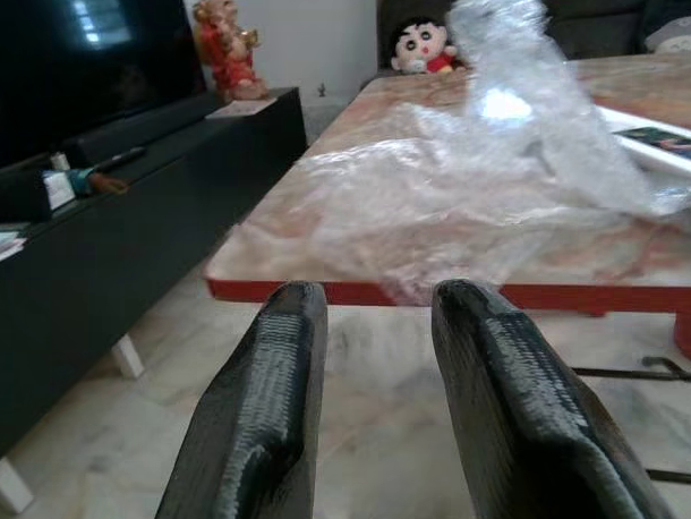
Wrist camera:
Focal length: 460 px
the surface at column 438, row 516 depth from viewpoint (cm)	87.7
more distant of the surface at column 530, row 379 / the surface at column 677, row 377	surface at column 677, row 377
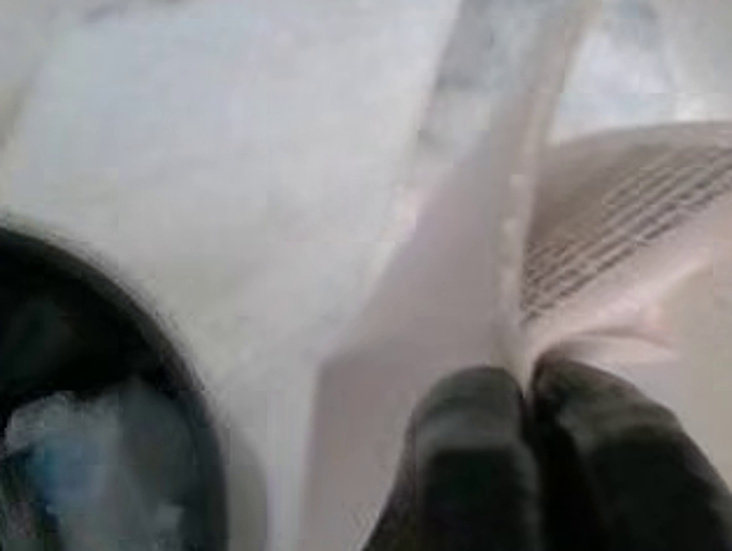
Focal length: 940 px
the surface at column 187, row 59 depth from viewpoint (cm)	78.4
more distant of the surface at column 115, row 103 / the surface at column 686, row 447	surface at column 115, row 103
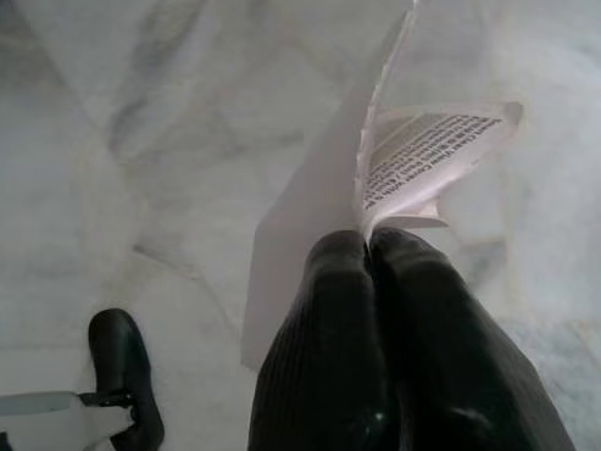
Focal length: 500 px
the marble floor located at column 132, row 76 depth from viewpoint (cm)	75.2
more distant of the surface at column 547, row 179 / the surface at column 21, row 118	surface at column 21, row 118
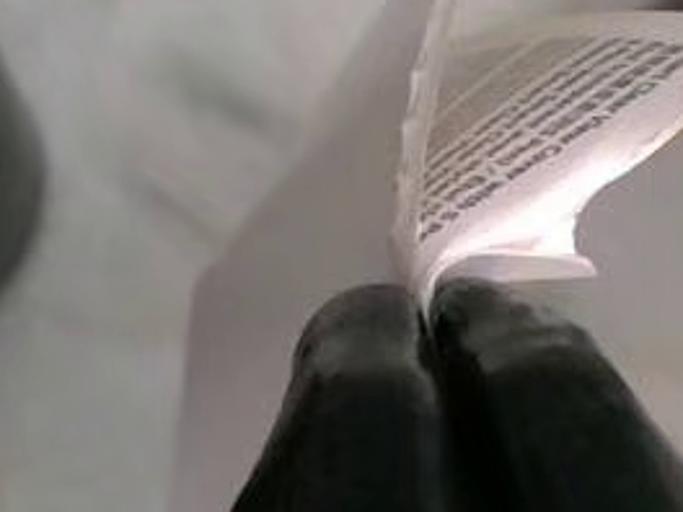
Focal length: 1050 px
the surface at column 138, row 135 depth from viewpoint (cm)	73.4
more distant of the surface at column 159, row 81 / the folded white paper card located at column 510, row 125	surface at column 159, row 81
